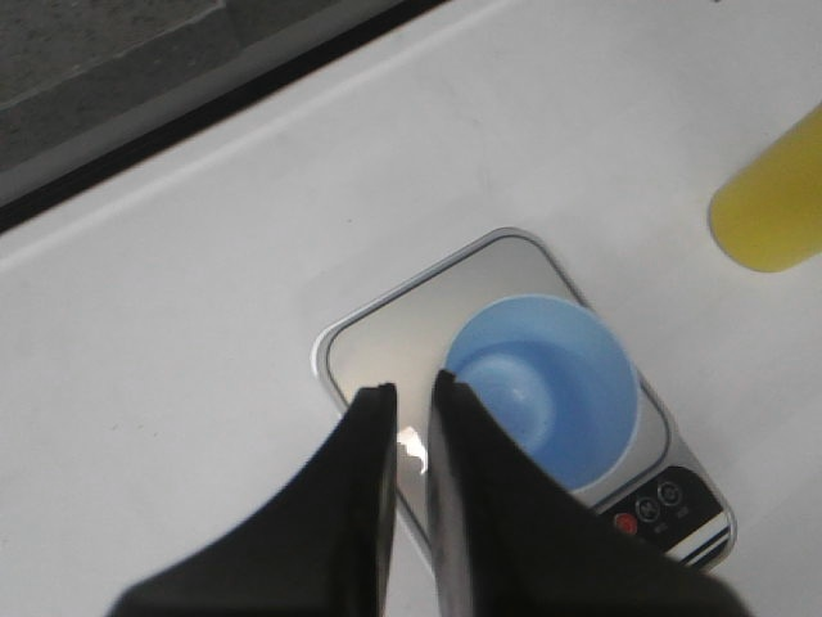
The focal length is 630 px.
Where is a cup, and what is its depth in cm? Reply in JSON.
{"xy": [555, 378], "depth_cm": 28.1}
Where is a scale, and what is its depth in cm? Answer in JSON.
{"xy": [658, 495], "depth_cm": 32.2}
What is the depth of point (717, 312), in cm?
36.9
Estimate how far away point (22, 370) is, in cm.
34.7
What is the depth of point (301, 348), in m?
0.355
